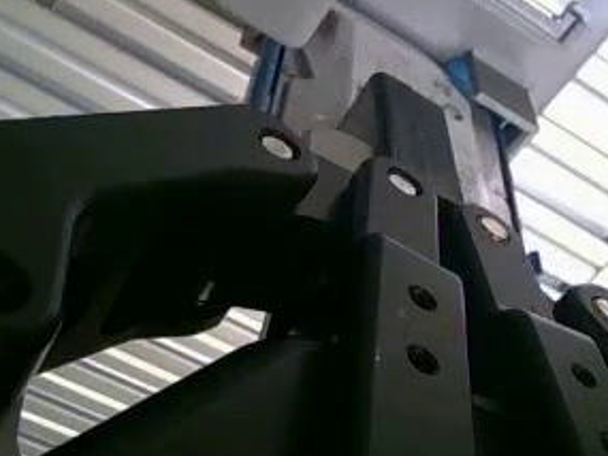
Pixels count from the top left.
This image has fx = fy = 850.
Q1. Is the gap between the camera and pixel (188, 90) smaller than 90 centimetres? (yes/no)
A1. yes

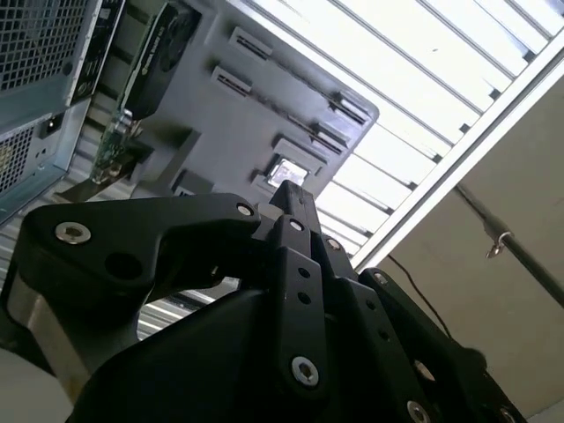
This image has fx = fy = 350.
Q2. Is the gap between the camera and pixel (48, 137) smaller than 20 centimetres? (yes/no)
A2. no

